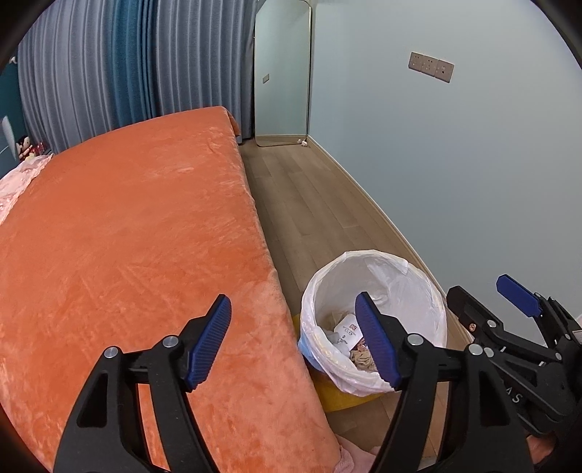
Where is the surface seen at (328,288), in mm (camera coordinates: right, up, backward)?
(68, -97, -407)

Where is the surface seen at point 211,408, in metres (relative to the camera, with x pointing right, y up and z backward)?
(-0.107, -0.230, -0.220)

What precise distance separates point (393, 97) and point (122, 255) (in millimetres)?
1284

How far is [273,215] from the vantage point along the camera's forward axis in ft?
4.073

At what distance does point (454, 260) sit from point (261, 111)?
1.812 m

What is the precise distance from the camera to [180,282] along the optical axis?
1.171ft

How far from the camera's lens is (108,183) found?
0.566 metres

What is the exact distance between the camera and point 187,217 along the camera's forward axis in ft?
1.555

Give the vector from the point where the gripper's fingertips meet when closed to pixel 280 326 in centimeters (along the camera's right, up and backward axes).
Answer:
(-1.8, -10.6, -19.9)

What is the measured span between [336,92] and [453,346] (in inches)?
67.67

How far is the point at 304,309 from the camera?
313 mm

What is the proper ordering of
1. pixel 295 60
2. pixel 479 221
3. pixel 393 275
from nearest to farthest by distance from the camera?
pixel 393 275, pixel 479 221, pixel 295 60

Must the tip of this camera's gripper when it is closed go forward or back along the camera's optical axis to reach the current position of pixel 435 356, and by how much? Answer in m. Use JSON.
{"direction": "back", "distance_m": 0.066}

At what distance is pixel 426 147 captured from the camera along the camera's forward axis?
825 mm

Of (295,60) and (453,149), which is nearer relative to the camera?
(453,149)

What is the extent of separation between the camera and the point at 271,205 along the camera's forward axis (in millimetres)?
1298

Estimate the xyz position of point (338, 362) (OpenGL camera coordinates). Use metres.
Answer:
(0.061, -0.165, -0.258)

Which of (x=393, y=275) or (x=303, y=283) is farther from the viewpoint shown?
(x=303, y=283)

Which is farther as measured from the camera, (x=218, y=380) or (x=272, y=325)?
(x=272, y=325)

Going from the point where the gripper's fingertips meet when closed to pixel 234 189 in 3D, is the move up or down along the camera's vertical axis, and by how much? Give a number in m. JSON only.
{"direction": "up", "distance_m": 0.159}

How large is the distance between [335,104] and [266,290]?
5.003 feet

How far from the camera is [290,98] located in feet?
5.675

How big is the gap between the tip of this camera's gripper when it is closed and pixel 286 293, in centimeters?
80.3

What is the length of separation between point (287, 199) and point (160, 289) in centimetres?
108.3

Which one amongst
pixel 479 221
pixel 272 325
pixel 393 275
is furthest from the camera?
pixel 479 221

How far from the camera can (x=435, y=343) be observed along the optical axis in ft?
0.913

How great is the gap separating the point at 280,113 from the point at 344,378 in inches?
80.11
